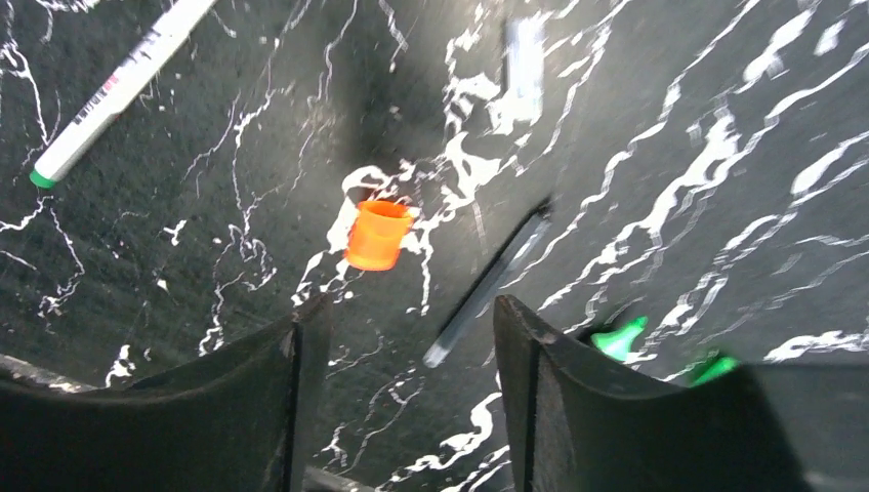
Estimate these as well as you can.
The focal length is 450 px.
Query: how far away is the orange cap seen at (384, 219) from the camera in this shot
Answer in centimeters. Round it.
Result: approx. 21 cm
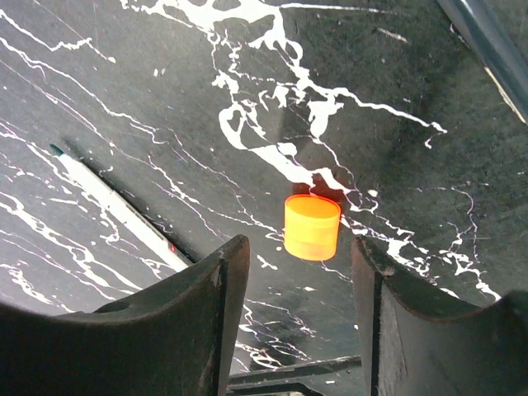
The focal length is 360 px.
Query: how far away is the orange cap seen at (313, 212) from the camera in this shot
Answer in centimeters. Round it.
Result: approx. 16 cm
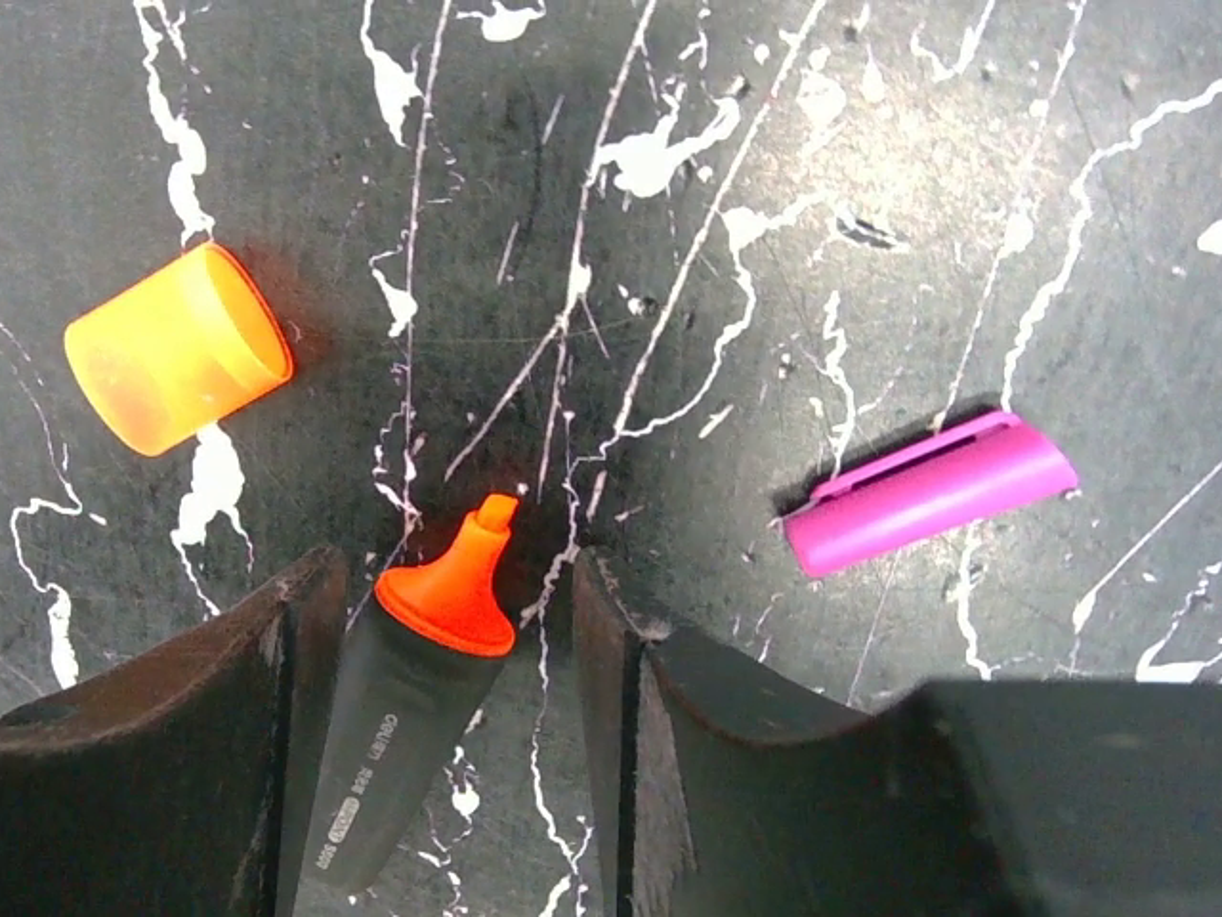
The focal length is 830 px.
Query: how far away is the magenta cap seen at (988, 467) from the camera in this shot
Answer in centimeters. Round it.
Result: approx. 12 cm
